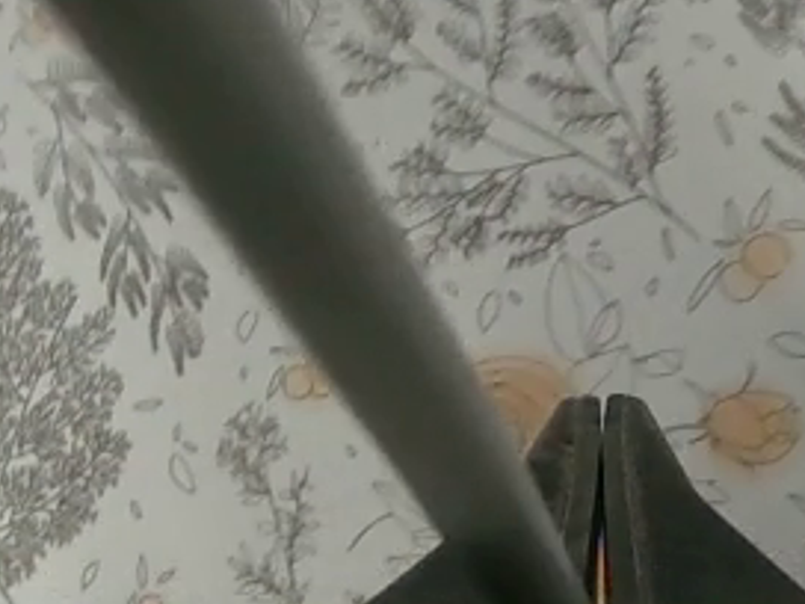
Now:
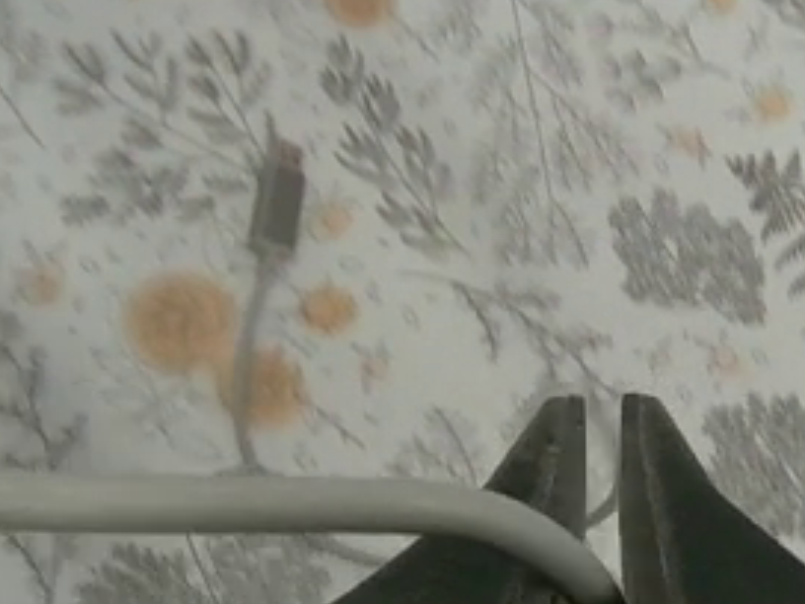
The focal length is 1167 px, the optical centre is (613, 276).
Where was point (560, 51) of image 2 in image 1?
out of view
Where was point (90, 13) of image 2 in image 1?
out of view
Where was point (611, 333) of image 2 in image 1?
out of view
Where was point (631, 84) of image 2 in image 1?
out of view
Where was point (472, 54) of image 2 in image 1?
out of view
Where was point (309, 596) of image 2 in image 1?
on the gripper
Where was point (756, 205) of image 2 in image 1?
out of view
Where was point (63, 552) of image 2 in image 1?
out of view
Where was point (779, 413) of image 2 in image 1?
out of view
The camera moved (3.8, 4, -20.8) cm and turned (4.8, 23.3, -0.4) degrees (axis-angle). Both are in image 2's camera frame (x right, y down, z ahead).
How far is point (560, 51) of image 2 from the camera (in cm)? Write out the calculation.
Match in image 1: out of view, so can't triangulate
Depth ≈ 50.6 cm
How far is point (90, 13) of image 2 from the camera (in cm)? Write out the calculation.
Match in image 1: out of view, so can't triangulate
Depth ≈ 48.0 cm
